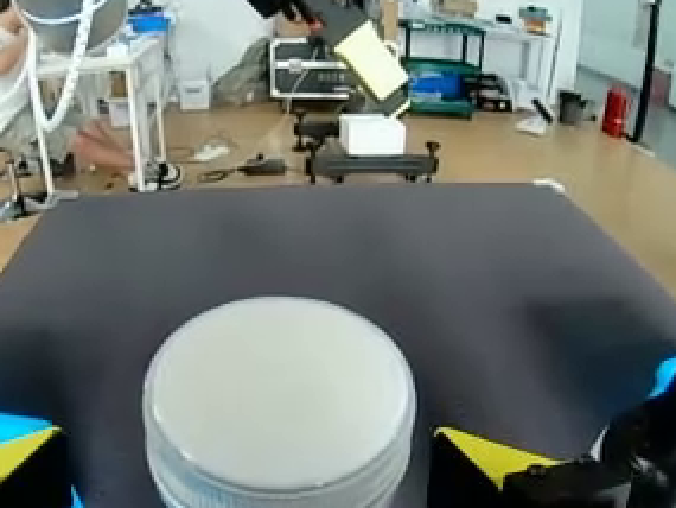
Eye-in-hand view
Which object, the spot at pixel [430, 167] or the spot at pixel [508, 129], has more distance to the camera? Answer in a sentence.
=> In terms of distance to the camera, between the spot at pixel [430, 167] and the spot at pixel [508, 129] the larger belongs to the spot at pixel [508, 129].
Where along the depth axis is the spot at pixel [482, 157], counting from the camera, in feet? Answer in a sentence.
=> Judging by eye, the spot at pixel [482, 157] is 9.9 ft from the camera.
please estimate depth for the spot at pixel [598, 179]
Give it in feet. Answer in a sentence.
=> The distance between the lens and the spot at pixel [598, 179] is 9.4 ft.
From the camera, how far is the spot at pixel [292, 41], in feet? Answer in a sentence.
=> The spot at pixel [292, 41] lies at roughly 10.7 ft from the camera.
